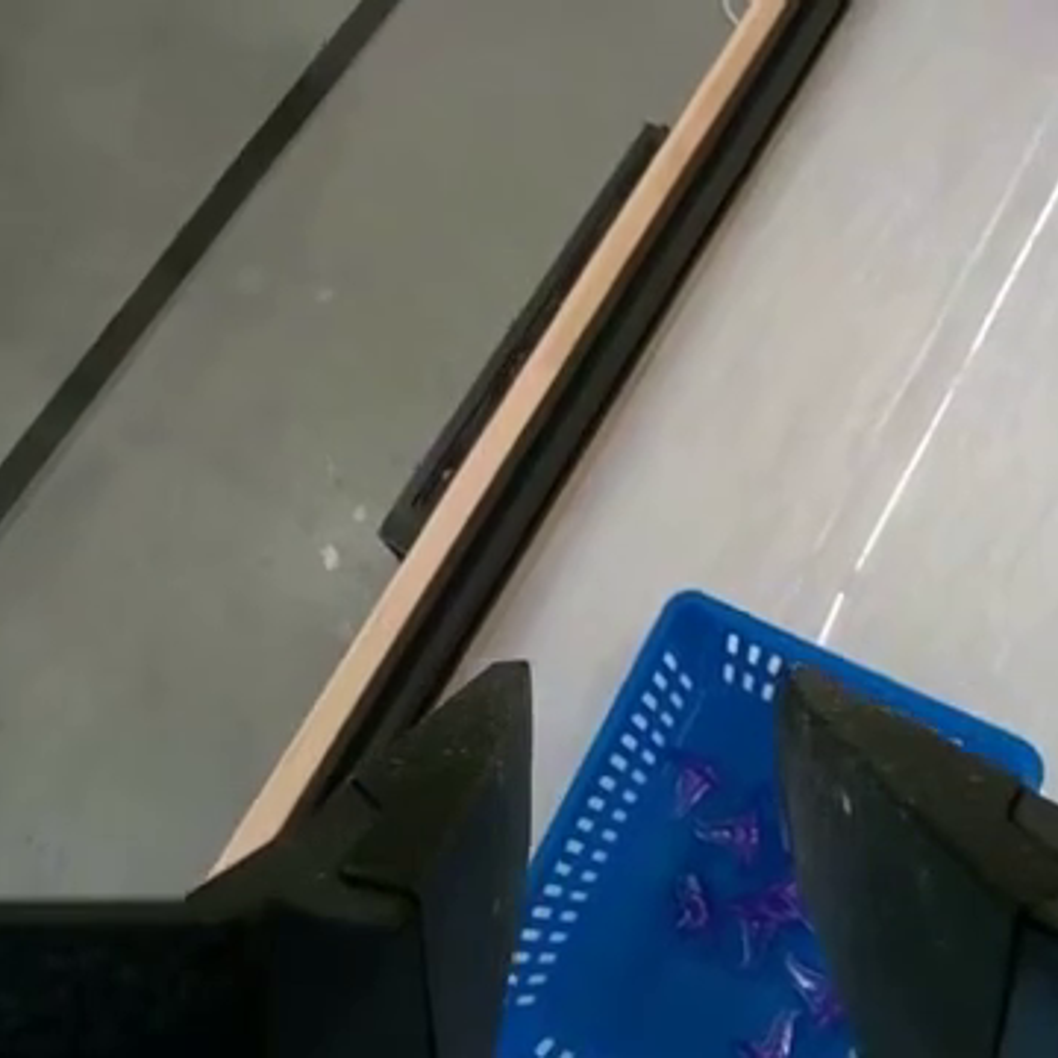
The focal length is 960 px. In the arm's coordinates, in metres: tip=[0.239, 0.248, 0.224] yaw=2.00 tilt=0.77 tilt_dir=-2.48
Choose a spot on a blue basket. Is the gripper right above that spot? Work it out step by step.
Blue basket: at (636, 988)
Where the gripper would land: (752, 854)
Gap right in the picture ≈ -0.038 m
Gap up in the picture ≈ -0.041 m
Picture right, in the arm's axes = (cos(yaw), sin(yaw)) = (cos(2.00), sin(2.00)) = (-0.416, 0.909)
Picture up, in the arm's axes = (-sin(yaw), cos(yaw)) = (-0.909, -0.416)
Move = gap right × picture right + gap up × picture up = -0.038 × (-0.416, 0.909) + (-0.041) × (-0.909, -0.416) = (0.053, -0.017) m
Target = tip + move = (0.239, 0.248) + (0.053, -0.017) = (0.292, 0.231) m
Distance to move = √(0.053² + (-0.017)²) = 0.056 m
Lined up (within 0.02 m)? 0.056 ≥ 0.02, so no
